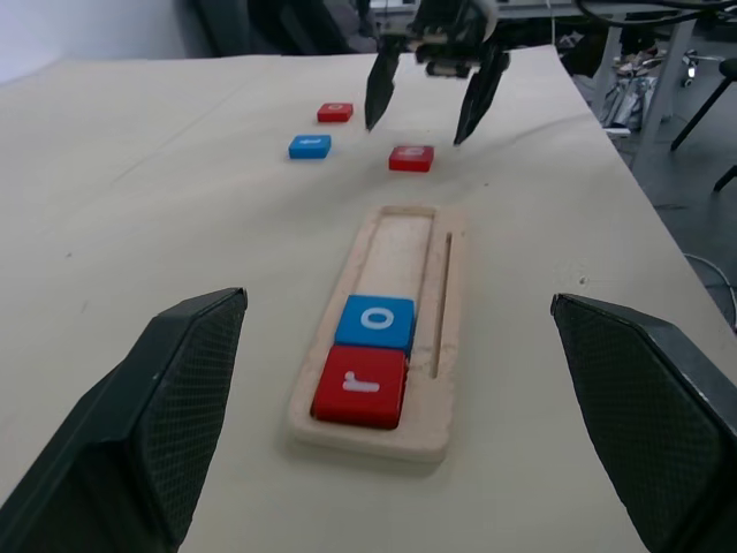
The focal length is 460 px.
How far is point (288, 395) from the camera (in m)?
0.172
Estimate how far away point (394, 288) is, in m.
0.212
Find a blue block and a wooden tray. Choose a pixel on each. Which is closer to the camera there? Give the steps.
Blue block: pixel (374, 322), depth ≈ 18.4 cm
Wooden tray: pixel (408, 254), depth ≈ 23.5 cm
Comparison: 18.4 < 23.5
Closer to the camera: blue block
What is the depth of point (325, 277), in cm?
23.1
